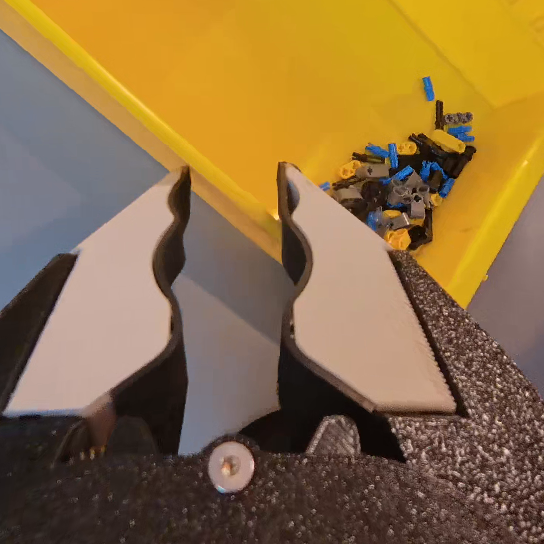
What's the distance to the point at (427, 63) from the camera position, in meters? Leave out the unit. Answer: 0.258
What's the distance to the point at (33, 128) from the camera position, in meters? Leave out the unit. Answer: 0.184
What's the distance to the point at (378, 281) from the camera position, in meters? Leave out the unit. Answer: 0.090
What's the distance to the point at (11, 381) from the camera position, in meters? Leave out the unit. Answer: 0.066
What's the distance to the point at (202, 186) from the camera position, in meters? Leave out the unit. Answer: 0.164
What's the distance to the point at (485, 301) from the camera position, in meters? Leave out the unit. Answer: 0.288
